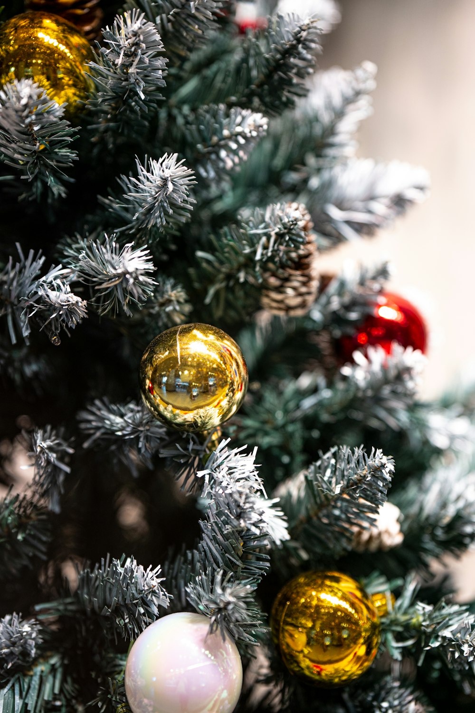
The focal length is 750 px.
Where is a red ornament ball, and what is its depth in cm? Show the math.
Location: (386, 328)
Edge pixels: (337, 346), (421, 316)
Apparent span = √((421 - 337)² + (346 - 316)²) = 89 px
True span ≈ 6.0 cm
Distance from the camera = focal length · true span / apparent span = 750 · 6.0 / 89 = 50.6 cm
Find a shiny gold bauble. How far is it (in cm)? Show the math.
Location: (325, 627)
Edge pixels: (300, 574), (350, 680)
Apparent span = √((350 - 300)² + (680 - 574)²) = 117 px
True span ≈ 6.0 cm
Distance from the camera = focal length · true span / apparent span = 750 · 6.0 / 117 = 38.5 cm
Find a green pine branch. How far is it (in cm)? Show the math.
Location: (335, 500)
Edge pixels: (276, 563), (380, 450)
Apparent span = √((380 - 276)² + (563 - 450)²) = 154 px
True span ≈ 8.0 cm
Distance from the camera = focal length · true span / apparent span = 750 · 8.0 / 154 = 39.0 cm
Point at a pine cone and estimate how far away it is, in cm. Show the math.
Location: (293, 276)
Edge pixels: (283, 313), (309, 213)
Apparent span = √((309 - 283)² + (313 - 213)²) = 103 px
True span ≈ 5.9 cm
Distance from the camera = focal length · true span / apparent span = 750 · 5.9 / 103 = 43.0 cm
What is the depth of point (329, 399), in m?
0.471
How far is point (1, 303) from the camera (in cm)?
37.6
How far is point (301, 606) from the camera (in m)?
0.387
